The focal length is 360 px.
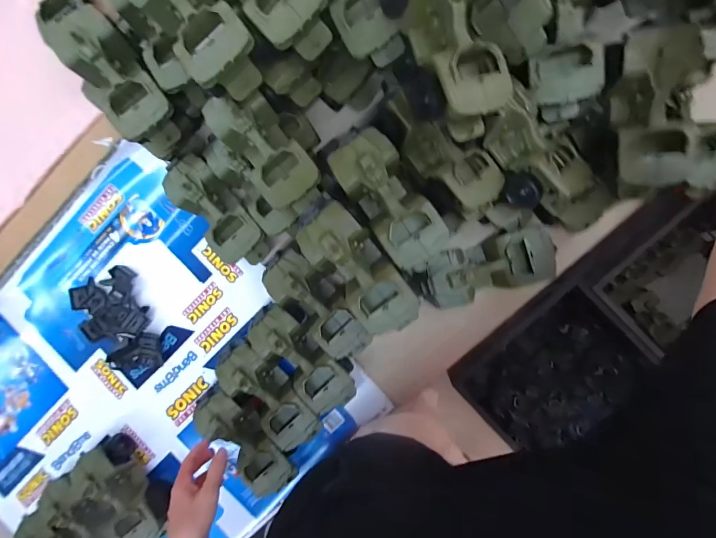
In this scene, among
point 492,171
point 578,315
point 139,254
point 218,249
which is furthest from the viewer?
point 578,315

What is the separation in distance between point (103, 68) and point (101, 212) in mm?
249

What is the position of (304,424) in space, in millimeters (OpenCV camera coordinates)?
(-80, 233, 536)

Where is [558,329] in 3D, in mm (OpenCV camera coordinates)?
(572, 173, 1017)

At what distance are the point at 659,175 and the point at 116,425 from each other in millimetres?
891

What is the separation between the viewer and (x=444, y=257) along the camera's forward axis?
504 millimetres

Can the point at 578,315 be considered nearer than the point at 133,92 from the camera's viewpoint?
No

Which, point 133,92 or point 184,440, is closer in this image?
point 133,92

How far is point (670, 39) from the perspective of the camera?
387 millimetres

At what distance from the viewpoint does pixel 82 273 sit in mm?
622

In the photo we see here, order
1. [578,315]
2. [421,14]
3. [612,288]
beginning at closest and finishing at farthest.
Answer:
[421,14] < [578,315] < [612,288]

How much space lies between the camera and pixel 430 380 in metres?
0.58

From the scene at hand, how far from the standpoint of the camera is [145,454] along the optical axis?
2.072 ft

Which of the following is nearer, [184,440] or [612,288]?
[184,440]

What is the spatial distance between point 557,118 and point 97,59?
597 millimetres

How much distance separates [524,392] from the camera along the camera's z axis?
1.01 m

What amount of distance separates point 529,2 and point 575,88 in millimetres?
112

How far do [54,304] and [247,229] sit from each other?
40.1 cm

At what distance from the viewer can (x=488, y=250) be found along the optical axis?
524 mm

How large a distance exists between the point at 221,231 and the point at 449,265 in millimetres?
343

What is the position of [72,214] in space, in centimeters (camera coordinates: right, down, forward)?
(-49.3, -9.4, 61.7)

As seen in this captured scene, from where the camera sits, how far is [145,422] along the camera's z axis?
634 millimetres

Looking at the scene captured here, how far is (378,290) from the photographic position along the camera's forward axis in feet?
1.51
